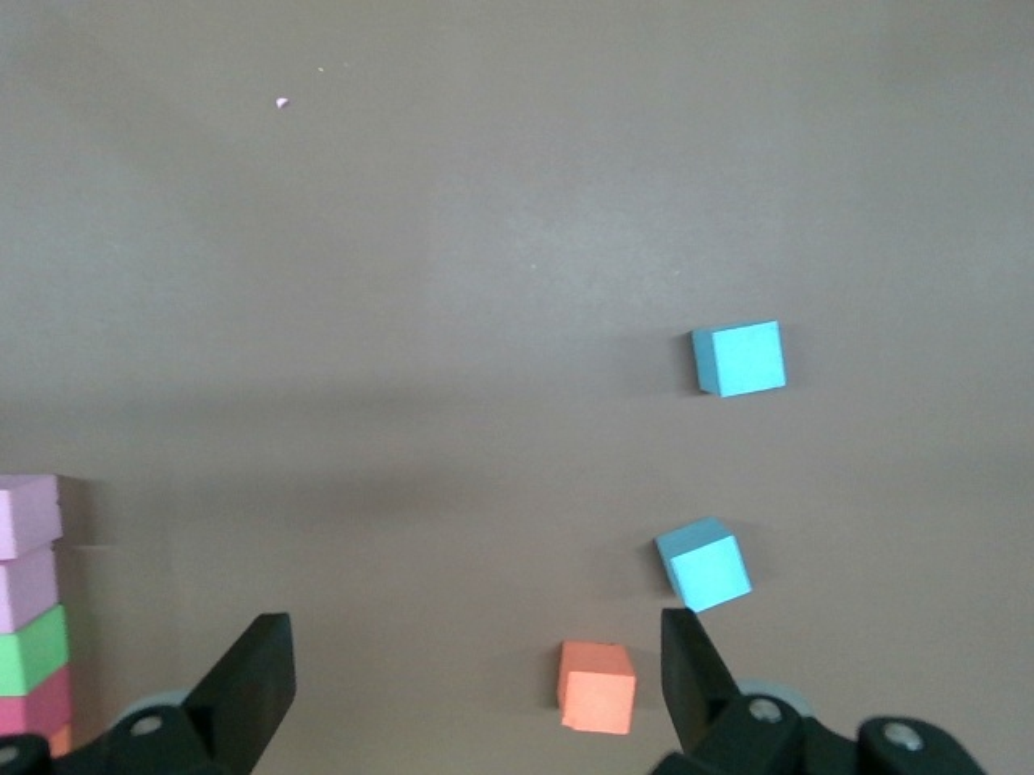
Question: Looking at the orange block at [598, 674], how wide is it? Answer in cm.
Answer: 6.9 cm

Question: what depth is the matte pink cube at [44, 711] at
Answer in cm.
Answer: 58.3 cm

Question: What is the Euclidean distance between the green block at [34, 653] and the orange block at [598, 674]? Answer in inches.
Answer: 20.4 in

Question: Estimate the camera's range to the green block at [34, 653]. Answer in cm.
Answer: 56.9 cm

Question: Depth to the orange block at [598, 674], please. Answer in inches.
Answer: 22.7 in

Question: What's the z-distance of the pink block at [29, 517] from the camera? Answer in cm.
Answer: 55.8 cm

